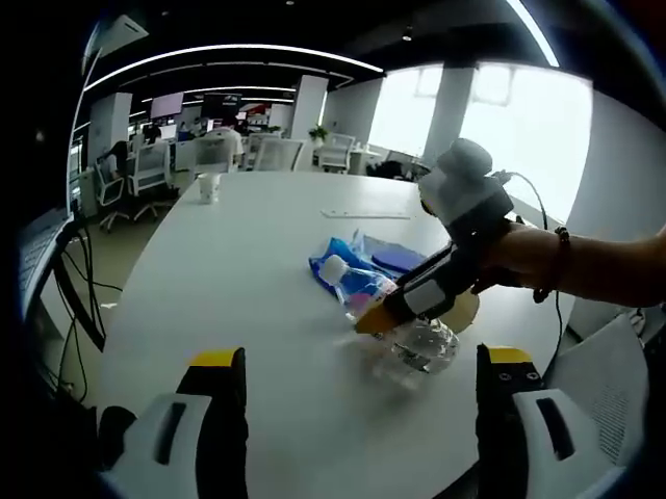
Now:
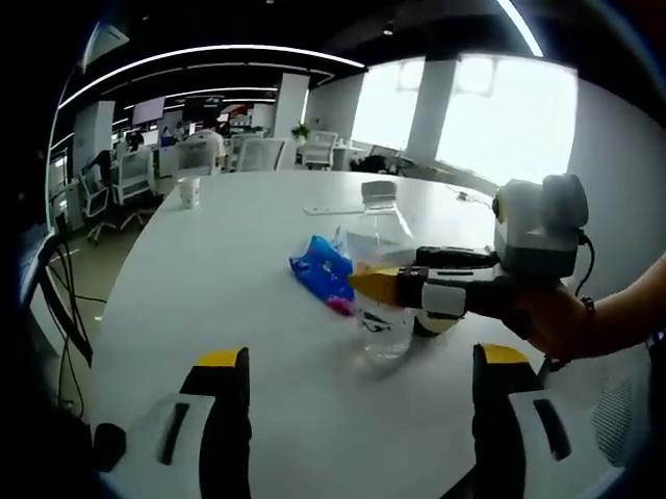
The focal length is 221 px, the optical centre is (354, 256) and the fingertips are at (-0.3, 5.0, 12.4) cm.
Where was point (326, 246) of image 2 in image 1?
[344, 249]
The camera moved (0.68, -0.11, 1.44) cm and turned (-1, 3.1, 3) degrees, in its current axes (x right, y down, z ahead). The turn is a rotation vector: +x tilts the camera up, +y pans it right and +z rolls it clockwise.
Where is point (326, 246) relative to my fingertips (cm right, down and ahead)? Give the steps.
Match in image 1: (344, 249)
Lens distortion: small
Corrected for the turn = (344, 249) rotated by (1, -3.1, -3) degrees = (332, 246)
Disparity in x = 332 - 326 = 6 px, too small to triangulate
Estimated depth: about 33.7 cm
Right of the camera = (x - centre x) * depth / focal length = (326 - 354) * 33.7 / 221 = -4.3 cm
Down from the camera = (y - centre y) * depth / focal length = (246 - 256) * 33.7 / 221 = -1.5 cm
From the fingertips = (right, down, depth) - fingertips = (-4.3, -1.5, 33.7) - (-0.3, 5.0, 12.4) = (-4.0, -6.5, 21.3) cm
Between the fingers? no
